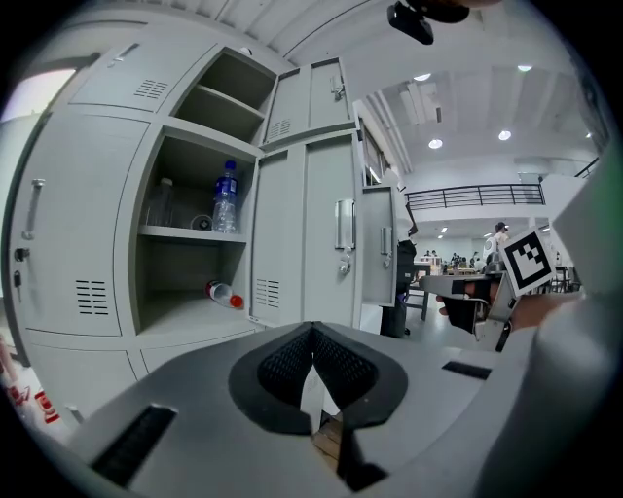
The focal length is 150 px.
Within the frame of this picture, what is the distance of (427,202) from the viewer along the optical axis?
527.9 cm

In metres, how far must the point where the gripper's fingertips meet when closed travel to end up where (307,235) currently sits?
0.20

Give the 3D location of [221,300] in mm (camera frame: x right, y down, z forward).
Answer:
(-279, 155, 406)

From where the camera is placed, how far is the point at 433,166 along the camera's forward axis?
4.92 metres

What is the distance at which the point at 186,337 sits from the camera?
0.713 ft

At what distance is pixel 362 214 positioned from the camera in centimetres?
24.2

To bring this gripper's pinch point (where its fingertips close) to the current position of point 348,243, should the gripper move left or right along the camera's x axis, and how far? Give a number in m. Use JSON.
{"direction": "right", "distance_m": 0.057}

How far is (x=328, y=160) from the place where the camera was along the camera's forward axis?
279 millimetres

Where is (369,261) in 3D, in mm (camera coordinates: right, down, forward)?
(204, 37, 490)

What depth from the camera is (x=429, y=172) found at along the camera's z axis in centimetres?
505.9

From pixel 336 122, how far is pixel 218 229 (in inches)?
15.97

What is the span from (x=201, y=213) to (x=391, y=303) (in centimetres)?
82.8

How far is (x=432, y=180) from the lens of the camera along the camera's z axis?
16.436ft

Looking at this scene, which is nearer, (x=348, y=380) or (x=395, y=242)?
(x=348, y=380)

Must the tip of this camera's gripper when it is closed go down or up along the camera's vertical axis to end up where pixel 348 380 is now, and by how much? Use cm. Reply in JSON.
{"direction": "down", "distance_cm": 2.1}

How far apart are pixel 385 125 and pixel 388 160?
1.61m

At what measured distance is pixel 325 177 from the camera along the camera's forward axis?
28.0cm

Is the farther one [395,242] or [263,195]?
[395,242]

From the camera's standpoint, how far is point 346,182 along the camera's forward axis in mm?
261

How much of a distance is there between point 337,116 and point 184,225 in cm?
66.3

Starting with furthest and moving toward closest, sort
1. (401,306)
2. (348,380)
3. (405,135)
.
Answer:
(405,135) → (401,306) → (348,380)

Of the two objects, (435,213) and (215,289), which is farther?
(435,213)

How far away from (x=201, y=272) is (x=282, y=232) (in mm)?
495

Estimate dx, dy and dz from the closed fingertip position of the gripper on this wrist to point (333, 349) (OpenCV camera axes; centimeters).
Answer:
(0.6, 0.7, -3.1)

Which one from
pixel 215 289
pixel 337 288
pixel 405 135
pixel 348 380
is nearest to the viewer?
pixel 348 380

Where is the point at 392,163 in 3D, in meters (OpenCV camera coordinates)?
(3.361, -3.571, 5.054)

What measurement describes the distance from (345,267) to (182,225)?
649 millimetres
